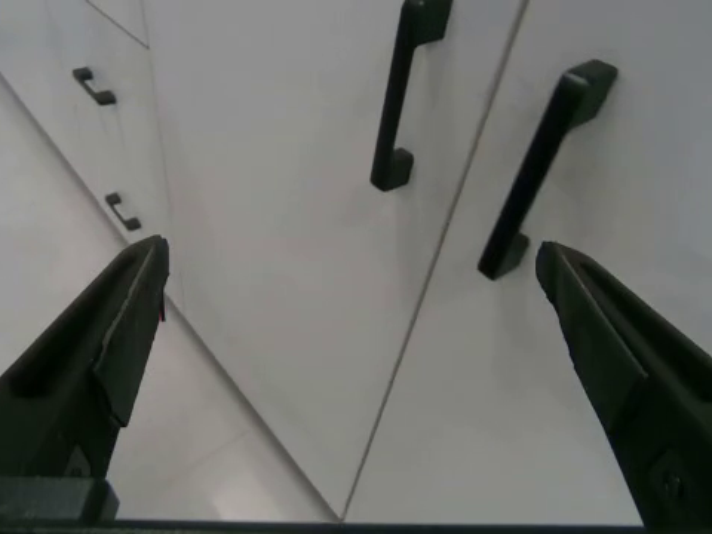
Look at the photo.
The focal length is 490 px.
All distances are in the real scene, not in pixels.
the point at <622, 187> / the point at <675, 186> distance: 2 centimeters
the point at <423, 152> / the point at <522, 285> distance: 9 centimeters
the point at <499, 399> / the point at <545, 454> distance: 4 centimeters
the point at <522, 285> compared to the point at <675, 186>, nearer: the point at <675, 186>
